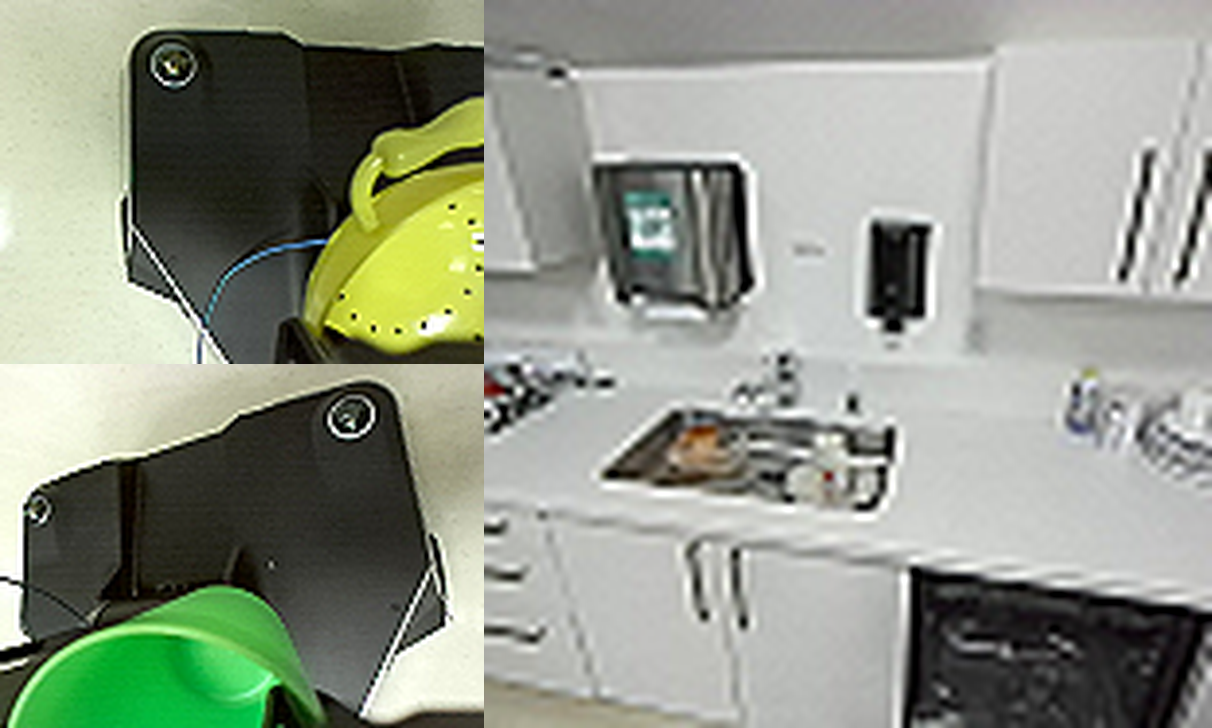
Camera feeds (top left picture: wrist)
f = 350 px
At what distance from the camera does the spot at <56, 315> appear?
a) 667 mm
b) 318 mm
a) 667 mm
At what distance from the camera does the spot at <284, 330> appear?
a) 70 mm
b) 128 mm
b) 128 mm
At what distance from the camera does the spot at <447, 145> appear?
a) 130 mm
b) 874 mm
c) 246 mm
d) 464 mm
a) 130 mm
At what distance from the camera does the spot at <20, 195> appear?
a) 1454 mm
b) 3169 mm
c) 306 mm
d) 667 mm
d) 667 mm
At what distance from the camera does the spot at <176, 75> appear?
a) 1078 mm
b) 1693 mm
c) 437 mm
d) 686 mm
c) 437 mm
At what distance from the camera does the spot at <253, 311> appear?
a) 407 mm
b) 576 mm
a) 407 mm
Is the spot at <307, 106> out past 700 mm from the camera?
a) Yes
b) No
b) No
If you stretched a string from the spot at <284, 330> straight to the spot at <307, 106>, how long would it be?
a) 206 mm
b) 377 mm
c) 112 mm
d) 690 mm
b) 377 mm
